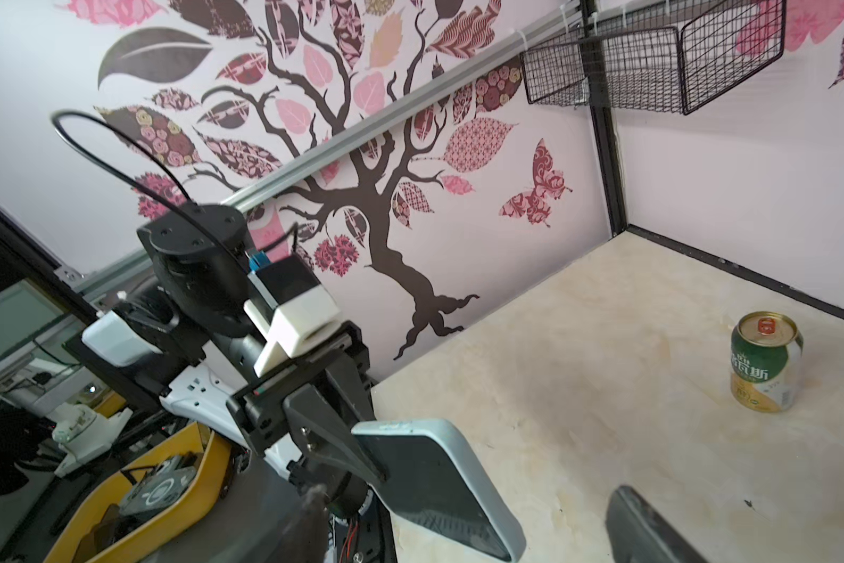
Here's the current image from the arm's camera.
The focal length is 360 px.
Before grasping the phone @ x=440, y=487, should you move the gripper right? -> no
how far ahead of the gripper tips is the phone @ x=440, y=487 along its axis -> 59 mm
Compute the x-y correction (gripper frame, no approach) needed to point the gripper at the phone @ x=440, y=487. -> left: 11 mm, then down: 69 mm
